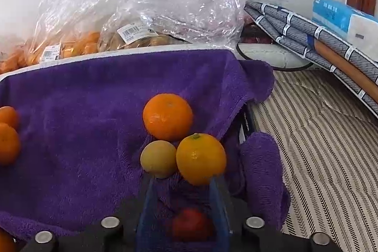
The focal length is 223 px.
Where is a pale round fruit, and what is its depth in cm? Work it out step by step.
Pixel: (158, 160)
Edges: (158, 140), (158, 178)
Span in pixels = 178 - 140 = 38 px
Actual span ~ 2.5 cm
Distance = focal length * actual span / span in pixels = 223 * 2.5 / 38 = 14.7 cm
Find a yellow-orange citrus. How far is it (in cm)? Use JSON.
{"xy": [201, 158], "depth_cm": 13.1}
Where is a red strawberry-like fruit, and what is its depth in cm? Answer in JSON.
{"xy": [190, 224], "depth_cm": 11.2}
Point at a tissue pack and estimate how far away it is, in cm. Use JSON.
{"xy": [351, 25], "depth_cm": 20.5}
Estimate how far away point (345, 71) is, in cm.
18.2
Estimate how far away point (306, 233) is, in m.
0.118
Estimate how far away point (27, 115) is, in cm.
22.7
